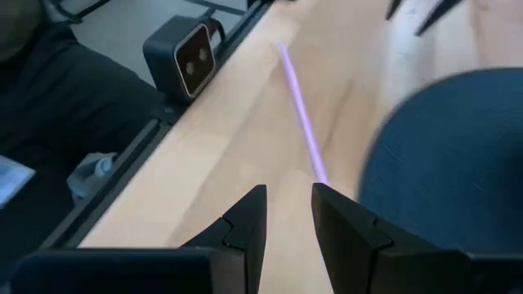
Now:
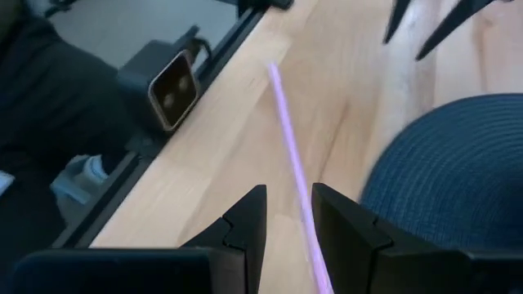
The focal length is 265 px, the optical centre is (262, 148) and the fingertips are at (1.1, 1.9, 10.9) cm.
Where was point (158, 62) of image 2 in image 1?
[182, 32]
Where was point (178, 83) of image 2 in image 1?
[198, 54]
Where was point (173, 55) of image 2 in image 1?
[195, 25]
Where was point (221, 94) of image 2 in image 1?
[236, 70]
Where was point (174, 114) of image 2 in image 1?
[193, 83]
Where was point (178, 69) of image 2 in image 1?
[198, 41]
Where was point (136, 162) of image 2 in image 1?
[157, 128]
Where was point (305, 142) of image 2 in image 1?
[314, 112]
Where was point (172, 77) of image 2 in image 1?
[193, 47]
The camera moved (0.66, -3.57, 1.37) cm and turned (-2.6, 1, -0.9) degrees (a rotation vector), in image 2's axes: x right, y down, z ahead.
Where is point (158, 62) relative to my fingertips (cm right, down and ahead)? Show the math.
Same point in image 1: (182, 32)
Lens distortion: small
With the camera's turn undone = (182, 32) rotated by (2.6, -1, 0.9) degrees = (177, 15)
Disparity in y = 15 − 62 = -47 px
Pixels from centre = 15 − 148 = -133 px
Depth = (focal length × move down − pixels from centre × move ahead) ÷ disparity = (265 × (-3.57) − (-133) × 1.37) ÷ (-47) = (-946.05 − (-182.21)) ÷ (-47) = -763.84 ÷ (-47) = 16.3 cm
Right of the camera = (x − centre x) × depth ÷ focal length = (158 − 262) × 16.3 ÷ 265 = -6.4 cm
Down from the camera = (y − centre y) × depth ÷ focal length = (62 − 148) × 16.3 ÷ 265 = -5.3 cm
Offset = (right, down, depth) − fingertips = (-6.4, -5.3, 16.3) − (1.1, 1.9, 10.9) = (-7.5, -7.2, 5.4) cm
Between the fingers? no
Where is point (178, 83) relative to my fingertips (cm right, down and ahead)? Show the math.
Same point in image 1: (198, 54)
Lens distortion: small
With the camera's turn undone = (198, 54) rotated by (2.6, -1, 0.9) degrees = (194, 39)
Disparity in y = 39 − 83 = -44 px
Pixels from centre = 39 − 148 = -109 px
Depth = (focal length × move down − pixels from centre × move ahead) ÷ disparity = (265 × (-3.57) − (-109) × 1.37) ÷ (-44) = (-946.05 − (-149.33)) ÷ (-44) = -796.72 ÷ (-44) = 18.1 cm
Right of the camera = (x − centre x) × depth ÷ focal length = (178 − 262) × 18.1 ÷ 265 = -5.7 cm
Down from the camera = (y − centre y) × depth ÷ focal length = (83 − 148) × 18.1 ÷ 265 = -4.4 cm
Offset = (right, down, depth) − fingertips = (-5.7, -4.4, 18.1) − (1.1, 1.9, 10.9) = (-6.8, -6.3, 7.2) cm
Between the fingers? no
